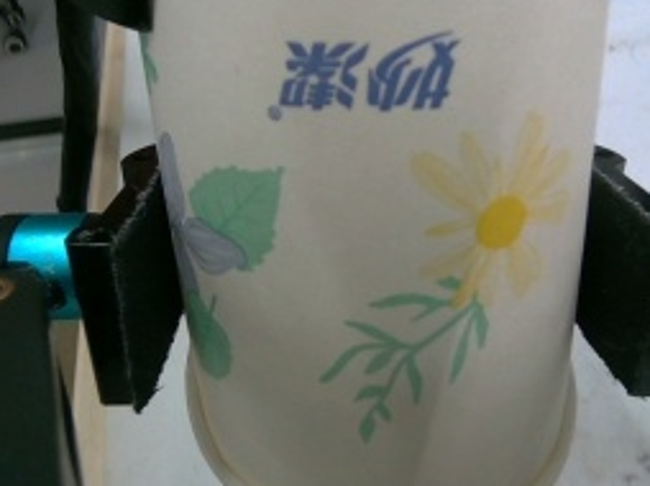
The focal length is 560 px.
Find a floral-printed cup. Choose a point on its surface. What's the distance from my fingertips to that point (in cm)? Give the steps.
Where the fingertips would meet: at (365, 239), depth ~ 11.2 cm
Floral-printed cup: at (372, 47), depth ~ 5.8 cm
Ahead = object depth - fingertip depth = 5.8 - 11.2 = -5.4 cm
Right of the fingertips ~ -0.4 cm
Down from the fingertips ~ -2.3 cm
Total distance = sqrt(ahead**2 + right**2 + down**2) = sqrt((-5.4)**2 + (-0.4)**2 + (-2.3)**2) = 5.9 cm
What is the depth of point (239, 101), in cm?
6.3
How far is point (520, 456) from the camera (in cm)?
8.5
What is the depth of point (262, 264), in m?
0.07
